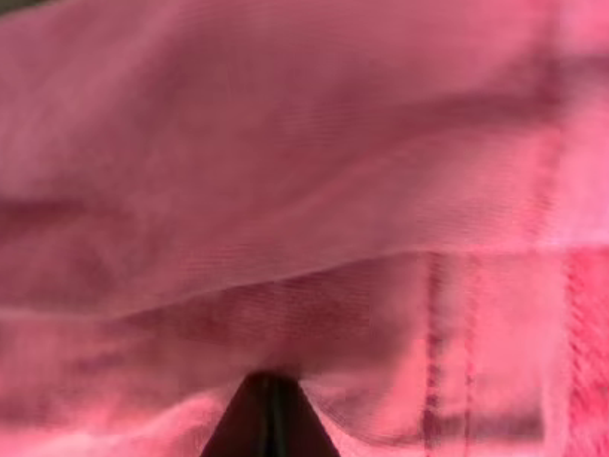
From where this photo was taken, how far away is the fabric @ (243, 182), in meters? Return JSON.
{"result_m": 0.092}

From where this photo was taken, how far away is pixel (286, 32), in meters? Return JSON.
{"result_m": 0.083}

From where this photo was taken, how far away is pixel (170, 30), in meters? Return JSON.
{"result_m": 0.085}

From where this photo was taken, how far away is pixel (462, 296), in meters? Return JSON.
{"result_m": 0.095}

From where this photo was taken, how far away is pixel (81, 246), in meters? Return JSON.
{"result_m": 0.098}

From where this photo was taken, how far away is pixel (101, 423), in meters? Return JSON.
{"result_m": 0.110}

